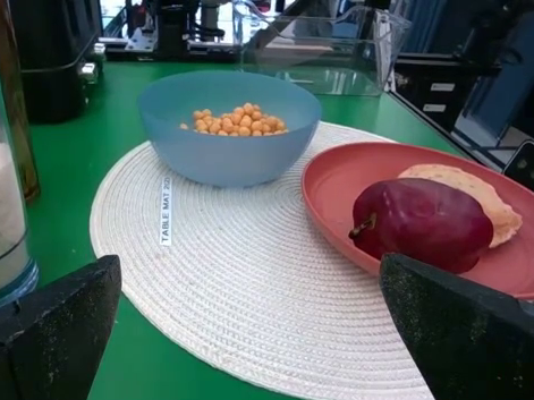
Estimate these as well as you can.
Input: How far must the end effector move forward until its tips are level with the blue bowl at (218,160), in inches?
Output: Approx. 7.9 inches.
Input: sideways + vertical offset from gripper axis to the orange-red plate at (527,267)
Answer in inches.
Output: Go 8.3 inches to the right and 2.9 inches down.
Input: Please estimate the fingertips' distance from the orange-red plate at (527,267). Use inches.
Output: It measures 10.3 inches.
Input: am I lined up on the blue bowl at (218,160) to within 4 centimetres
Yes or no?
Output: Yes
